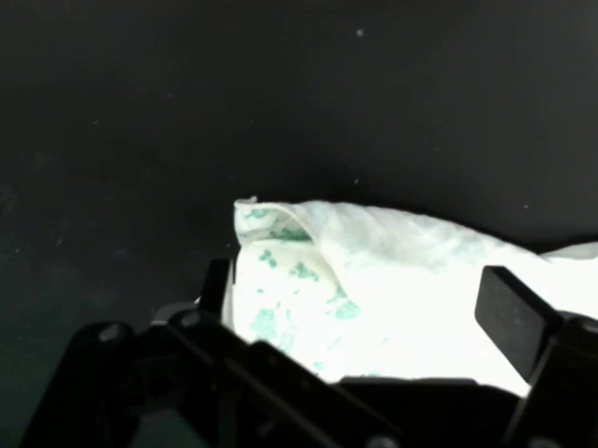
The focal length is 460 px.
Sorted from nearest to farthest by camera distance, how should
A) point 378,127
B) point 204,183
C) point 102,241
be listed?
point 378,127 < point 204,183 < point 102,241

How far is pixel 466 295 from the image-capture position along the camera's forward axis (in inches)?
8.06

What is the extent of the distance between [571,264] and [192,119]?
173 millimetres

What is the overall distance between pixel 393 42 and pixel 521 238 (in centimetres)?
11.0

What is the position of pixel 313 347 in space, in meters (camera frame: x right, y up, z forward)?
(0.007, -0.059, 0.217)

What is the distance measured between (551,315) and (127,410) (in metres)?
0.114

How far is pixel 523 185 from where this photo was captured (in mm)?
196

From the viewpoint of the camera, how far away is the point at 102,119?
191 mm

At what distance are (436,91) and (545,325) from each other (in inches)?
3.57

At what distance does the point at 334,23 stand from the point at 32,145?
0.144 meters

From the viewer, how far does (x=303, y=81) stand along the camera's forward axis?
0.175 m

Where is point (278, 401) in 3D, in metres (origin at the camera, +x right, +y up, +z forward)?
(-0.004, -0.032, 0.081)

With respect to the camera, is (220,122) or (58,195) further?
(58,195)

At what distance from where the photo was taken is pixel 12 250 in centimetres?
24.8

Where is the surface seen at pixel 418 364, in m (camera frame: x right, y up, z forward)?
(0.058, -0.069, 0.228)

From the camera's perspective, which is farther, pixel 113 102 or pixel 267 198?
pixel 267 198

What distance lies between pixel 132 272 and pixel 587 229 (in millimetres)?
224

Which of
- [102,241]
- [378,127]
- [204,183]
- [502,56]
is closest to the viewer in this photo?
[502,56]

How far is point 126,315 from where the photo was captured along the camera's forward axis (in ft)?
0.904

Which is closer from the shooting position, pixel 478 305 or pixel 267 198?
pixel 478 305

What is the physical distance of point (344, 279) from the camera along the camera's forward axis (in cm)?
19.5

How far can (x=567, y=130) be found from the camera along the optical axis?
180 millimetres

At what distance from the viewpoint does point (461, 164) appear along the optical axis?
7.55 inches
